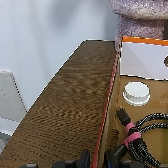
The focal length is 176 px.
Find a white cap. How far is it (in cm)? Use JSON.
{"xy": [136, 94], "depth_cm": 24.5}
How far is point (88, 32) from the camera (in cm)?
45.6
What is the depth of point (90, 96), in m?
0.273
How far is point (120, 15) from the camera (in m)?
0.296
